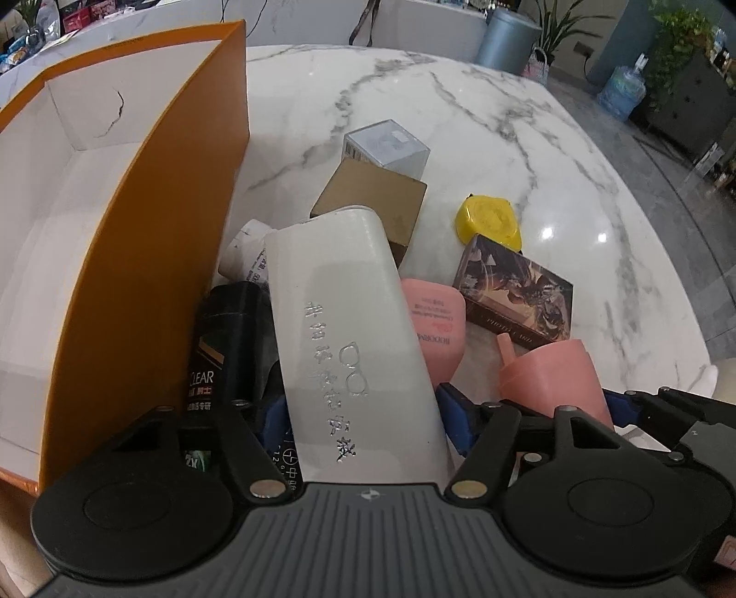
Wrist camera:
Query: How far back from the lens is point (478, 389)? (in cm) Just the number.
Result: 19.7
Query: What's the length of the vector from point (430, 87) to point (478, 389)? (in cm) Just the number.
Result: 37.5
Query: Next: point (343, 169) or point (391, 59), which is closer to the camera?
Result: point (343, 169)
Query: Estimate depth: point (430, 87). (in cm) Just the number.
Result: 37.0
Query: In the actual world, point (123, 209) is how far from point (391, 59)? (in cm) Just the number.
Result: 46.6
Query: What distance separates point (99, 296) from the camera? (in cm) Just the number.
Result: 7.7
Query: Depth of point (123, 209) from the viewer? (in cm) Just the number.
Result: 8.6
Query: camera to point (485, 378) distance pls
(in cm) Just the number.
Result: 20.1
